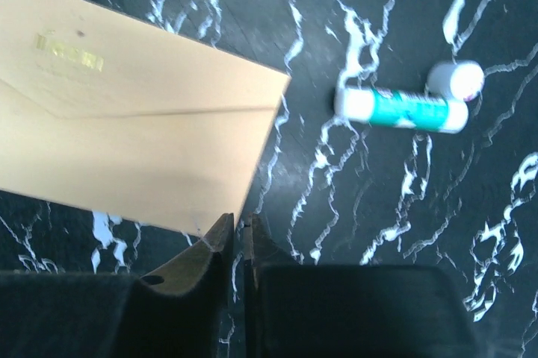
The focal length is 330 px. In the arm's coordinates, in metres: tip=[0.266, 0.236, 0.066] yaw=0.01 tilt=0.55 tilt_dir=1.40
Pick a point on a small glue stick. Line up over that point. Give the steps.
Small glue stick: pixel (455, 77)
Spot straight below the gripper: (231, 182)
Gap right in the image ≈ 0.125 m
Gap up in the image ≈ 0.062 m
Image right, in the arm's axes = (cos(yaw), sin(yaw)) = (cos(0.01), sin(0.01)) = (1.000, 0.010)
Image up, in the arm's axes = (-sin(yaw), cos(yaw)) = (-0.010, 1.000)
Move = gap right × image right + gap up × image up = 0.125 × (1.000, 0.010) + 0.062 × (-0.010, 1.000) = (0.124, 0.063) m
Target = tip + move = (0.266, 0.236) + (0.124, 0.063) = (0.390, 0.299) m
Distance to move = √(0.124² + 0.063²) = 0.139 m
Lined up before moving (within 0.02 m)? 0.139 ≥ 0.02, so no
